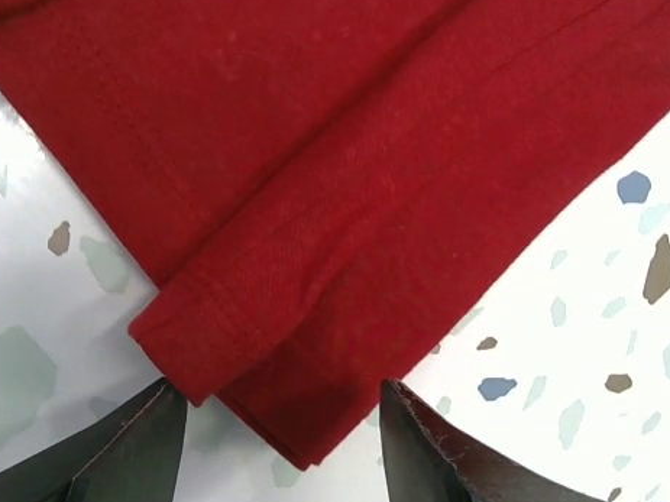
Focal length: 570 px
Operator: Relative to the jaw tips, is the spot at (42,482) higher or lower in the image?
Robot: lower
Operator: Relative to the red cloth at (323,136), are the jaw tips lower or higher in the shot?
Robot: lower
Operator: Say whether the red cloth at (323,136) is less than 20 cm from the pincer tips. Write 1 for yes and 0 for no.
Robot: 1
